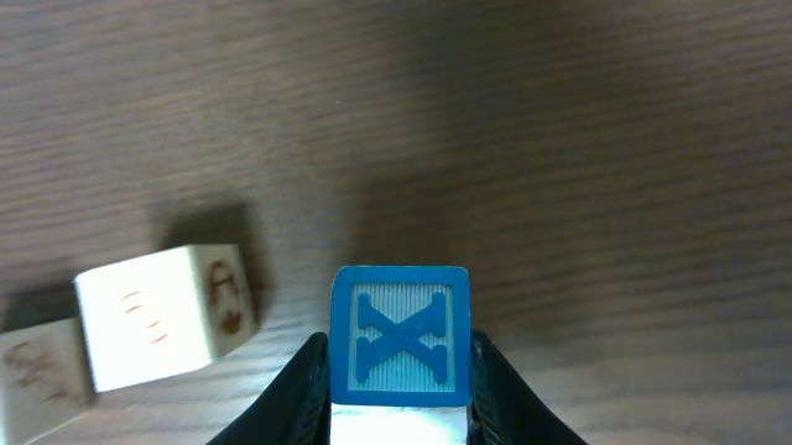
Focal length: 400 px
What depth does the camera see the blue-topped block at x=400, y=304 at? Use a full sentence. The estimated depth of the blue-topped block at x=400, y=304 from the camera is 8.7 centimetres.
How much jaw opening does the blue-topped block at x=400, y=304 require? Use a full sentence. To fit around the blue-topped block at x=400, y=304, the fingers should spread 3.0 centimetres.
